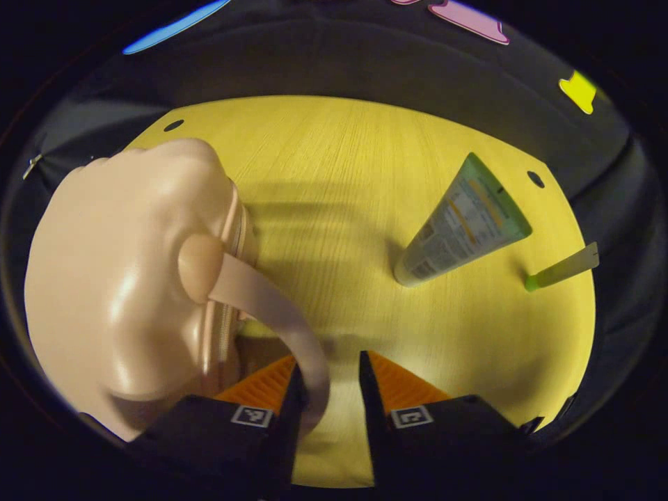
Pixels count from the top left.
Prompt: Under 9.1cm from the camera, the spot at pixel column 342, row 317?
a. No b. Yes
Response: a

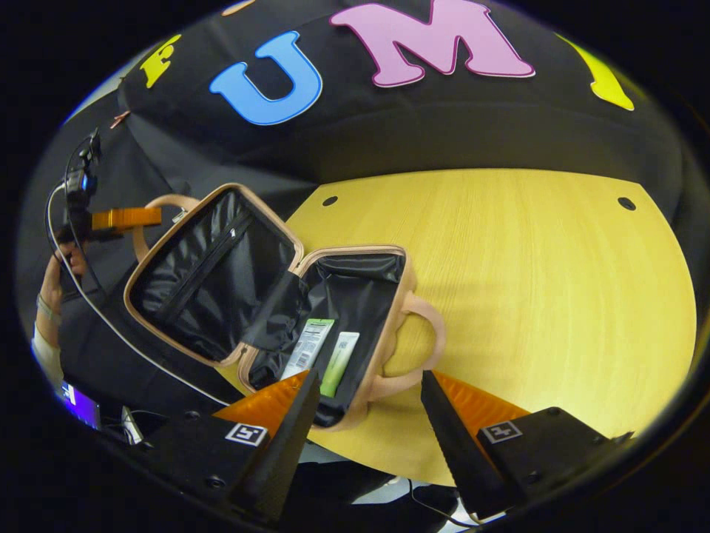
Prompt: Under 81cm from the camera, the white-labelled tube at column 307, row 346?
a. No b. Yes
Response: b

